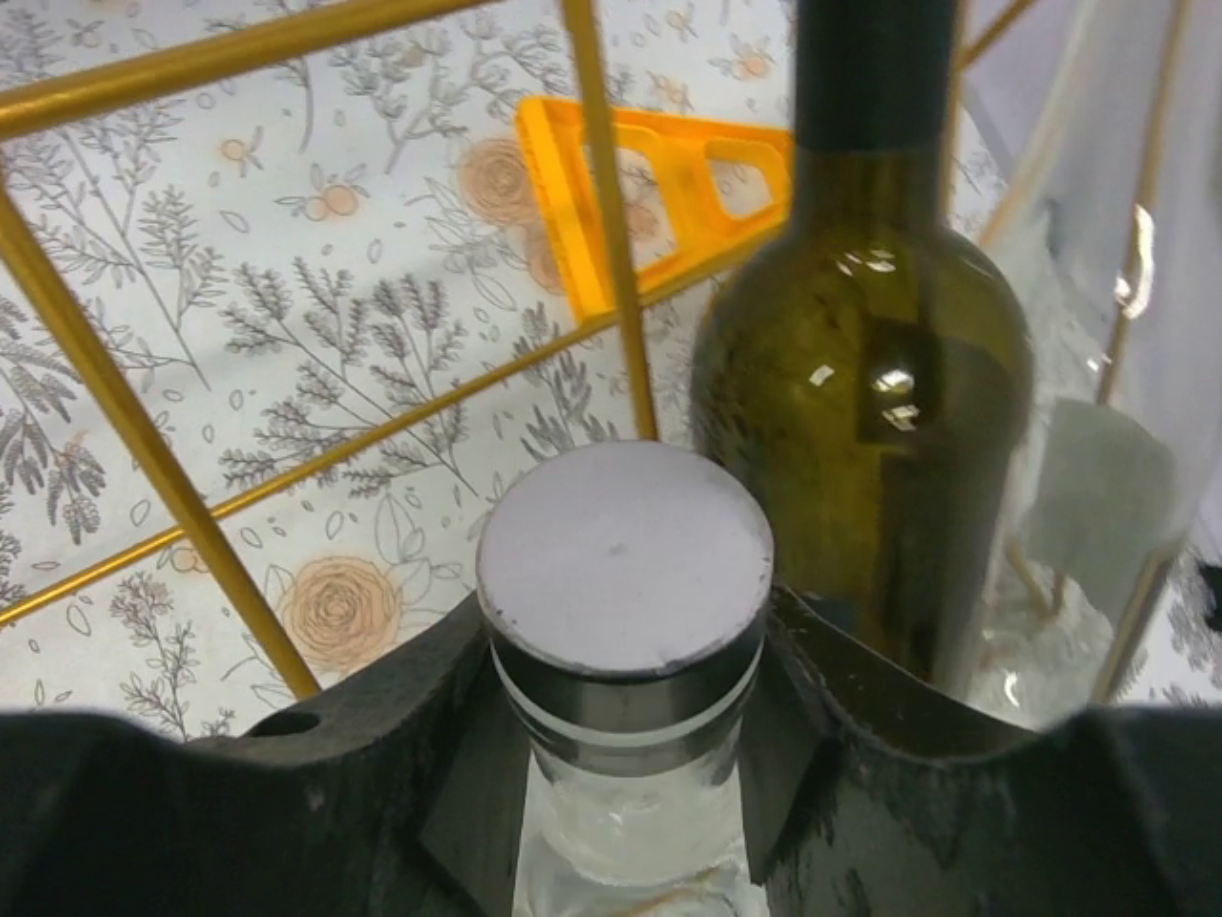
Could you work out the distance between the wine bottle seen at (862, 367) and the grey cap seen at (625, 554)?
7.9 cm

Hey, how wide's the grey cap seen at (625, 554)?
3.4 cm

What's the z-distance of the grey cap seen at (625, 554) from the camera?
9.9 cm

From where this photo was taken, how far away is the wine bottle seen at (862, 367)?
15.7 cm

